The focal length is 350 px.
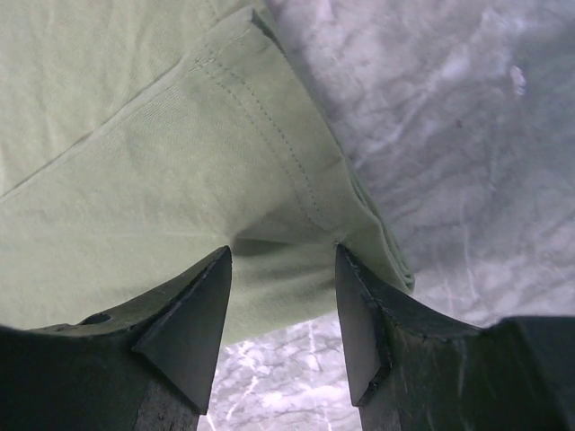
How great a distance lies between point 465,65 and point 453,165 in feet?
0.111

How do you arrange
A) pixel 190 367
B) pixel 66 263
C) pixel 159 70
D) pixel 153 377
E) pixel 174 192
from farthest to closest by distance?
pixel 66 263
pixel 174 192
pixel 159 70
pixel 190 367
pixel 153 377

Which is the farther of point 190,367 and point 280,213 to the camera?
point 280,213

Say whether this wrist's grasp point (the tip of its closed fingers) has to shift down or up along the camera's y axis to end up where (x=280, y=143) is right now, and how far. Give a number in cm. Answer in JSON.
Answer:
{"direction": "up", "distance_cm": 4.6}

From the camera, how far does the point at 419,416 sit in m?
0.058

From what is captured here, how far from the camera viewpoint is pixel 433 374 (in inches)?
2.02

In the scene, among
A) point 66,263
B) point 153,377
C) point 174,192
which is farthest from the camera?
point 66,263

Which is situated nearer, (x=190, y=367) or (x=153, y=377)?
(x=153, y=377)

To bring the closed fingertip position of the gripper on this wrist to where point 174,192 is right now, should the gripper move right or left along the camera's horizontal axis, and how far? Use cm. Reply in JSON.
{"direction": "left", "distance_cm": 4.9}

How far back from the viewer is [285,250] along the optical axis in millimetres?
159

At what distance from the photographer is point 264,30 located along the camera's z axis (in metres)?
0.122

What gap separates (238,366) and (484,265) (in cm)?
13.5

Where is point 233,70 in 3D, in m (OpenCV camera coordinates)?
(-0.023, -0.053, 0.131)

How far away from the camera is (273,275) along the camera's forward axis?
0.166m

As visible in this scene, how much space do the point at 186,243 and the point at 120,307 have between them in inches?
3.29

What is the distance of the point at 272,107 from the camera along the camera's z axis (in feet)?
0.442

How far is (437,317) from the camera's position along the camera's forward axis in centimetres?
7.7

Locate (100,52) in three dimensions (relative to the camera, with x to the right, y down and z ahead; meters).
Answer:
(-0.077, -0.064, 0.138)

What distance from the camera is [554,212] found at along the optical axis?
0.128m

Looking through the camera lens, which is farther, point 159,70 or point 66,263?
point 66,263

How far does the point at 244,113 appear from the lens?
0.138m

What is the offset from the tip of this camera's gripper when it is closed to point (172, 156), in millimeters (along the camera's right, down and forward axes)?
(-48, -43, 4)

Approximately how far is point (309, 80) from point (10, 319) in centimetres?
23.5

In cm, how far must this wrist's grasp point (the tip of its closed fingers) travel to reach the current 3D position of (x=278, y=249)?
1.0

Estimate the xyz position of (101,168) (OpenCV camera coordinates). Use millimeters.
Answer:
(-90, -21, 164)

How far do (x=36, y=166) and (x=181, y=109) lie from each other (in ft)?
0.287

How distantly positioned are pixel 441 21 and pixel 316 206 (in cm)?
7.8
